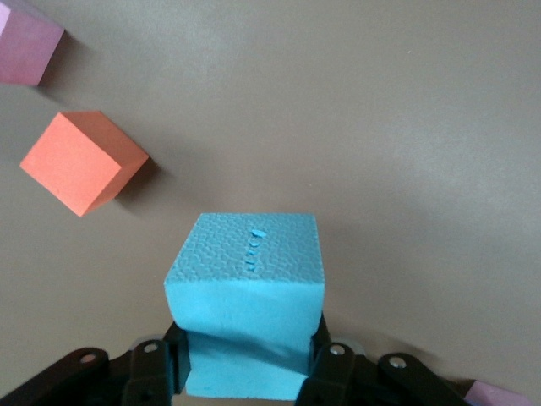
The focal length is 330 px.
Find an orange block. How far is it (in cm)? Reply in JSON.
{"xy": [83, 158], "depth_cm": 25.9}
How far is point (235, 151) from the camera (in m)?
0.31
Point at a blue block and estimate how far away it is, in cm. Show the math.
Position in the image: (245, 281)
Edge pixels: (169, 306), (322, 306)
Size in the image = 322 - 169 = 153 px
True size ≈ 5.7 cm
Distance from the camera = focal length × true size / size in the image = 330 × 5.7 / 153 = 12.3 cm
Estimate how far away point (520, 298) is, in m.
0.35
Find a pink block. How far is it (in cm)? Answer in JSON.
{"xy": [30, 35], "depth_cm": 25.9}
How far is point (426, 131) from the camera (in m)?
0.30
